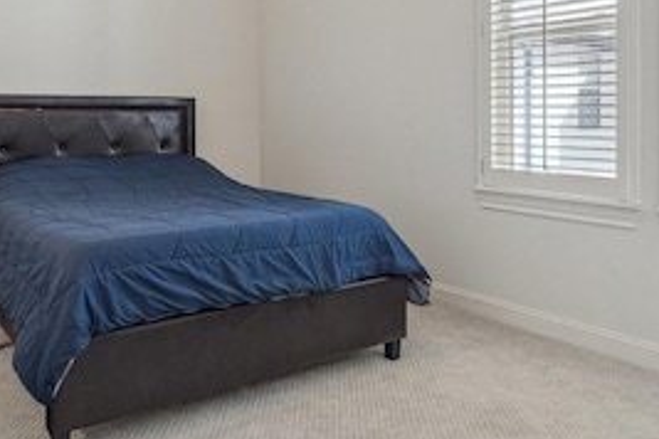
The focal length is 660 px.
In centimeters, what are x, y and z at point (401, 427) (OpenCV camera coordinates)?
(23, 70, 248)

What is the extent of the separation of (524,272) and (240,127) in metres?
2.58

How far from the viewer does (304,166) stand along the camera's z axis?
490cm

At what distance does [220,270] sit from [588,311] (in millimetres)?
1832

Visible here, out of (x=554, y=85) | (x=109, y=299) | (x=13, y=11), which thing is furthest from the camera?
(x=13, y=11)

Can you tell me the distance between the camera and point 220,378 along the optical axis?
252cm

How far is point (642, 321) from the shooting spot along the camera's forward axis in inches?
123

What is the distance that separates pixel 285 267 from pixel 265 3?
3160 millimetres

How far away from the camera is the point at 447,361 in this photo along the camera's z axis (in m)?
3.13

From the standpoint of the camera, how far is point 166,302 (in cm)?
231

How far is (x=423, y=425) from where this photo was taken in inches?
98.7

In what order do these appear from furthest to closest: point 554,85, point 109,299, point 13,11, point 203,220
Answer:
point 13,11 > point 554,85 > point 203,220 > point 109,299

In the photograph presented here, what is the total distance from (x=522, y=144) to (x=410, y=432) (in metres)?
1.66

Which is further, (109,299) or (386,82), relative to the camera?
(386,82)

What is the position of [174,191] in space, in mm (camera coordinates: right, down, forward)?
(-879, -174, 3610)

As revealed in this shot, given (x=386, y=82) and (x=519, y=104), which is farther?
(x=386, y=82)

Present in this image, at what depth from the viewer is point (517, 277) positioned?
359cm

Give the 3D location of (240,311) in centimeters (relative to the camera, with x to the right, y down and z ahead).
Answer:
(-35, 33, 254)

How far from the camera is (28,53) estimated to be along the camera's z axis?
4022 millimetres

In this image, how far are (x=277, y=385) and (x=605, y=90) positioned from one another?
1962mm

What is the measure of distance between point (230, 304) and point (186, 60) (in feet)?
9.40

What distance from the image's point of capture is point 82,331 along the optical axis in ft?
6.89

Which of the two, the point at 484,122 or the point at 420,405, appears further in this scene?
the point at 484,122
